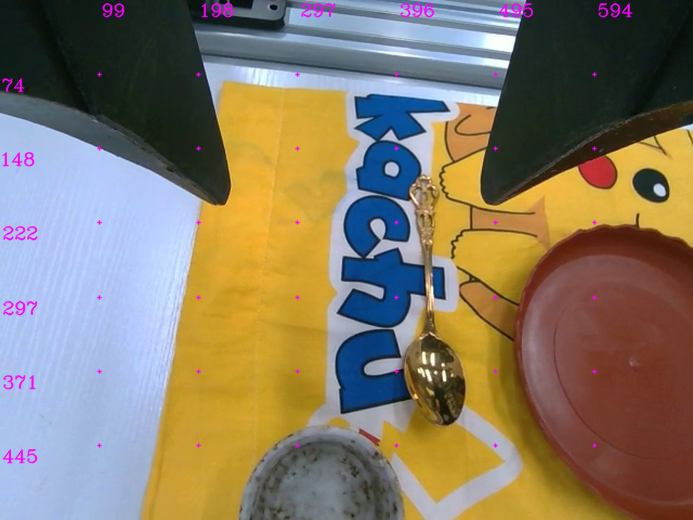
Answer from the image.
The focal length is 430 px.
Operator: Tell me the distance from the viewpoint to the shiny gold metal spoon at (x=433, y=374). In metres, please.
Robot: 0.227 m
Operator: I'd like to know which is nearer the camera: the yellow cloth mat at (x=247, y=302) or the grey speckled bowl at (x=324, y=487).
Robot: the grey speckled bowl
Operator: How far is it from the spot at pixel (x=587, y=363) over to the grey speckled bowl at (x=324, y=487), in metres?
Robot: 0.172 m
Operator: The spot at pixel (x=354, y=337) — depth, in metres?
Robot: 0.250 m
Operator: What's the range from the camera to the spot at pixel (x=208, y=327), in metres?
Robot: 0.244 m
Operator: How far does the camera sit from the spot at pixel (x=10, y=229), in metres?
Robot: 0.259 m
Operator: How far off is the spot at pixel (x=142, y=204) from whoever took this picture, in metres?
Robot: 0.273 m
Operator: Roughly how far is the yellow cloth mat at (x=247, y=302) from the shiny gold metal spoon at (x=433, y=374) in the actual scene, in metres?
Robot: 0.114 m
